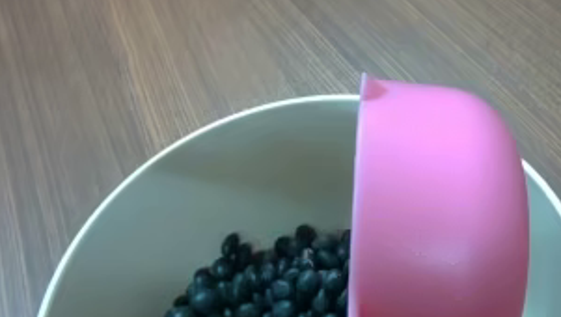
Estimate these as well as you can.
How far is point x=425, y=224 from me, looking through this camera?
109 mm

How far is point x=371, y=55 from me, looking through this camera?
405 mm

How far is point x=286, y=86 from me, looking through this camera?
403 mm

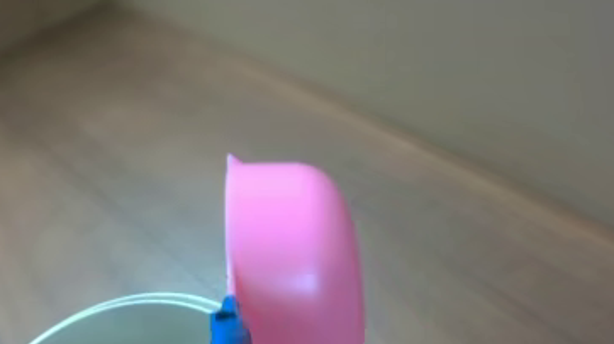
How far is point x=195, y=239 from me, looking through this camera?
455 mm

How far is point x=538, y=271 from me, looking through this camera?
388 mm

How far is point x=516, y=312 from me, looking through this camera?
366 mm

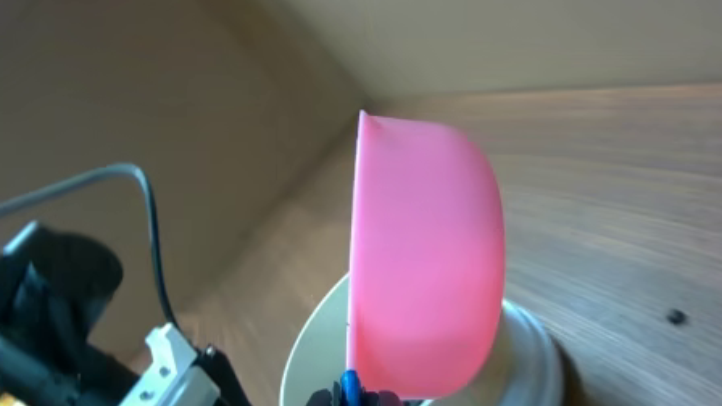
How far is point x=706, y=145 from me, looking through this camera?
387 mm

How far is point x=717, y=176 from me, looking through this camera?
361 mm

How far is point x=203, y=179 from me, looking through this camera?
1018 mm

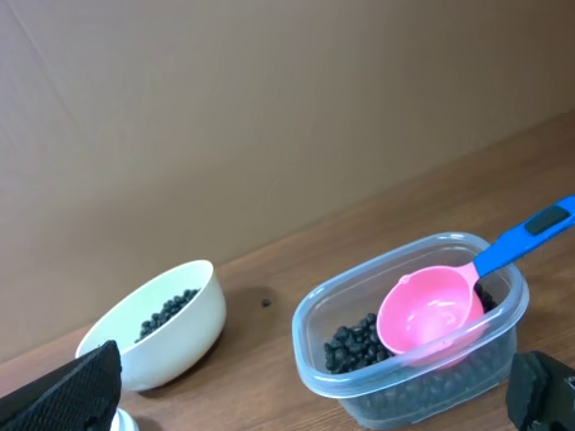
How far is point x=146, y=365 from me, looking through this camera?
402 mm

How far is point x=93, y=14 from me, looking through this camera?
524 mm

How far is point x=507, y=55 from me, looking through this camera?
562 mm

